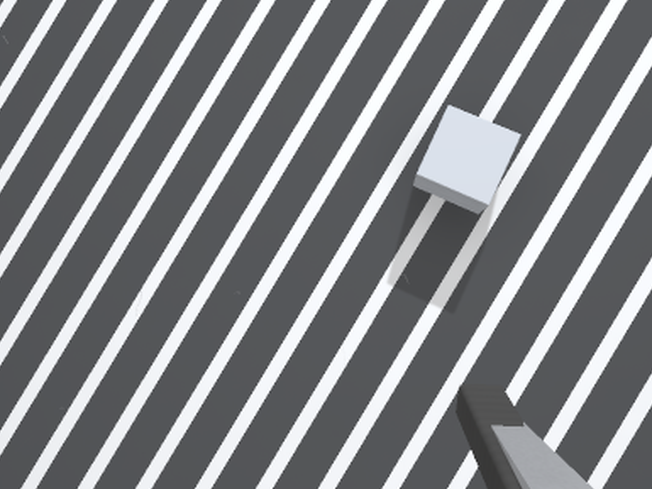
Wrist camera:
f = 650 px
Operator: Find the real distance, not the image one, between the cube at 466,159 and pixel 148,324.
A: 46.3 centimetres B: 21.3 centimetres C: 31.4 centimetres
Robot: B
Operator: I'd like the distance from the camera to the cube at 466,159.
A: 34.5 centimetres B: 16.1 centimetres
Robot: A
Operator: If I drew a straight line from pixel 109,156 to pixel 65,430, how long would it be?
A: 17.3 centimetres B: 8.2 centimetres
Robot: A
